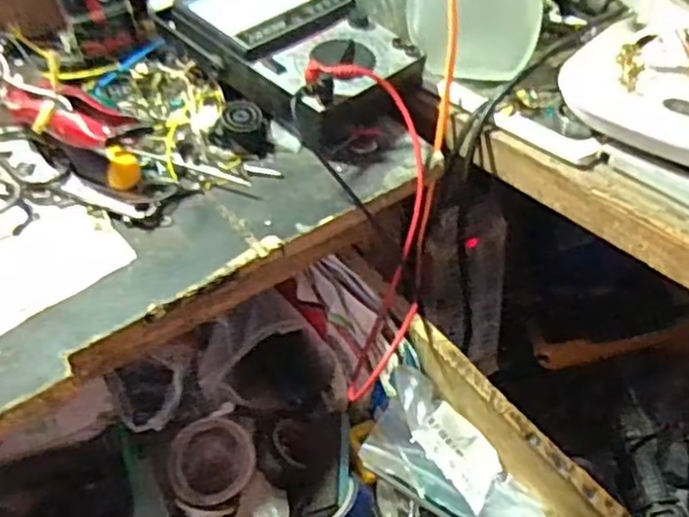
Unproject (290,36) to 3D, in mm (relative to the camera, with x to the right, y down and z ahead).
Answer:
(-40, -161, 497)

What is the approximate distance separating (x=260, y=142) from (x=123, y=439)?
0.231m

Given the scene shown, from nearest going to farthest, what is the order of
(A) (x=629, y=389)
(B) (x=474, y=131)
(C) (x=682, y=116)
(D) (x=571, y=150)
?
(C) (x=682, y=116) → (D) (x=571, y=150) → (B) (x=474, y=131) → (A) (x=629, y=389)

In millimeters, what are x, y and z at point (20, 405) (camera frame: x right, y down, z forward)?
(-166, 76, 351)

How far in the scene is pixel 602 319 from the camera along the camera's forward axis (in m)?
0.748

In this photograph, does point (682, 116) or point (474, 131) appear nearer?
point (682, 116)

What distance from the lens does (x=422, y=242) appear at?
0.555 metres

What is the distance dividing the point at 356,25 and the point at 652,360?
0.474 m

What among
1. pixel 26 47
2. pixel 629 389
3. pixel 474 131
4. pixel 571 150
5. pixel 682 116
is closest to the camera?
pixel 682 116

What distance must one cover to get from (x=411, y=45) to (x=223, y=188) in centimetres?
17.4

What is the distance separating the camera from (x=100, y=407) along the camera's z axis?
1.593 ft

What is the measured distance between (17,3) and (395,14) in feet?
1.035

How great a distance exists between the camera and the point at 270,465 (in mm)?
493

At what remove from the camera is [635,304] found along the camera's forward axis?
0.735 metres

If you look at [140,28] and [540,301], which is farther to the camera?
[540,301]

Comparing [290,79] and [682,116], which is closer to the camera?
[682,116]

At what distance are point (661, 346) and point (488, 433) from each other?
358 mm

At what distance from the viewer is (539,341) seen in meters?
0.767

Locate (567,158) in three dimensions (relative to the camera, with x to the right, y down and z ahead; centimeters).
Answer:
(14.2, -6.4, 43.7)

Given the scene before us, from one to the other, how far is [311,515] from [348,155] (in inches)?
9.96

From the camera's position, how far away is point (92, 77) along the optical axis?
21.57 inches

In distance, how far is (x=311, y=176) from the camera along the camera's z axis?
468mm

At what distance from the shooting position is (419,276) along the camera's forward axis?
0.570 metres
